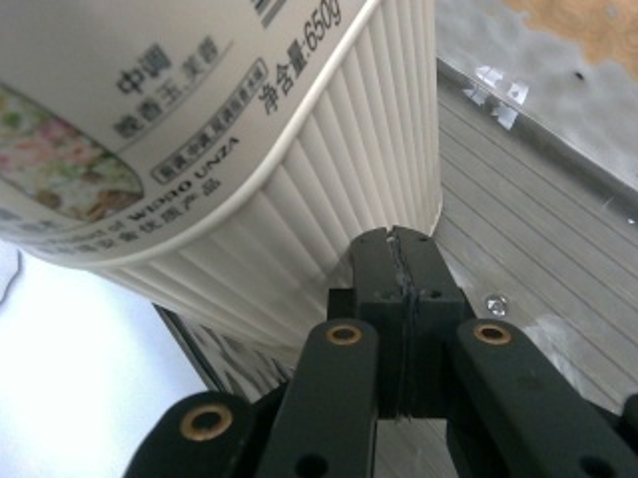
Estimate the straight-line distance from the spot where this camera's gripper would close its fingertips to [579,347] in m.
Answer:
0.086

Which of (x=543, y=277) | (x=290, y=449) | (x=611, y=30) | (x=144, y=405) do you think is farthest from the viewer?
(x=144, y=405)

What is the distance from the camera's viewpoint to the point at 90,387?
18.6 cm

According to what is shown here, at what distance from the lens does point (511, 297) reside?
15.6 centimetres

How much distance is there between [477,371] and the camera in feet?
0.200

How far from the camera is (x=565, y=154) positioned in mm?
172

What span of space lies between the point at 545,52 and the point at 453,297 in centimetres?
12.5

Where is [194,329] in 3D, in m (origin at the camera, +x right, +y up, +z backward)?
(-0.051, -0.038, -0.185)

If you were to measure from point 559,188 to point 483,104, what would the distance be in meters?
0.052

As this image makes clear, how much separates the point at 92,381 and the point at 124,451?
33 millimetres

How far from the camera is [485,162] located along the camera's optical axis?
0.180 m

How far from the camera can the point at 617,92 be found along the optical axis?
0.457ft

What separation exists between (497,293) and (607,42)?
0.091 metres

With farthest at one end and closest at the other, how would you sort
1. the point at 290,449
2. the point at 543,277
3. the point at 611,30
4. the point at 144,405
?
the point at 144,405 > the point at 543,277 > the point at 611,30 > the point at 290,449

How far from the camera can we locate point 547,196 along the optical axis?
0.168m

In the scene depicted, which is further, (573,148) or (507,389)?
(573,148)

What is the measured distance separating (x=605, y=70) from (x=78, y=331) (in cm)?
23.1

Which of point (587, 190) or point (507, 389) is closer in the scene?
point (507, 389)

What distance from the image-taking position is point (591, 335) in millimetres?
144

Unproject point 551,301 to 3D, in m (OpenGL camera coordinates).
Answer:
(0.085, -0.023, -0.152)

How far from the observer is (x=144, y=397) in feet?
0.584

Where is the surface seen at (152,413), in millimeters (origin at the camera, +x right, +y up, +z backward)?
(-65, -68, -174)

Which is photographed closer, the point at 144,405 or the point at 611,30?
the point at 611,30

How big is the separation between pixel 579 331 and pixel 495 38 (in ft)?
0.389

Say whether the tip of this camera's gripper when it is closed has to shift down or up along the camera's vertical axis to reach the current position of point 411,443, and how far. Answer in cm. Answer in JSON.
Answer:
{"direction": "down", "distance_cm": 6.3}

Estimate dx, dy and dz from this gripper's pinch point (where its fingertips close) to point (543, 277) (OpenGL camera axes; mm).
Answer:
(66, -8, -44)

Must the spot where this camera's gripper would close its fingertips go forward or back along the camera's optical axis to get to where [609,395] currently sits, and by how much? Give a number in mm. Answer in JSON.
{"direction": "forward", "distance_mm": 25}
